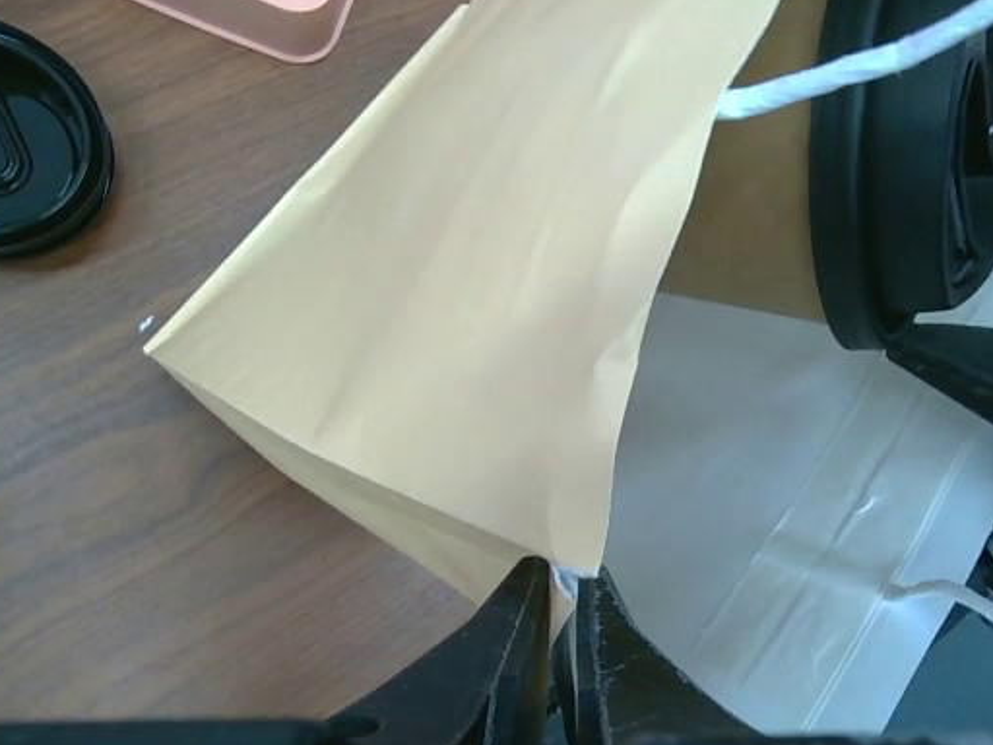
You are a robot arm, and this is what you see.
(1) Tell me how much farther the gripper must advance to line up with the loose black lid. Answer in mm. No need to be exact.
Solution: Around 214 mm.
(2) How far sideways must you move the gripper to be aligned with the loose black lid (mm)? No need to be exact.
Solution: Left 223 mm.
